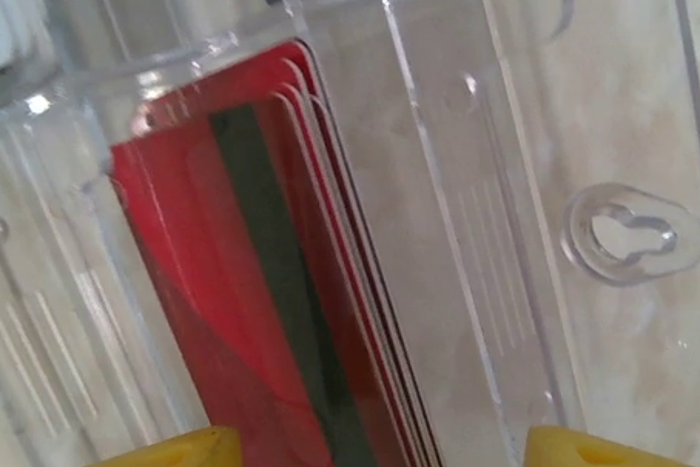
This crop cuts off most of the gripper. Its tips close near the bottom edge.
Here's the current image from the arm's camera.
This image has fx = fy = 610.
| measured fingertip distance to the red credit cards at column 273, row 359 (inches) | 1 |
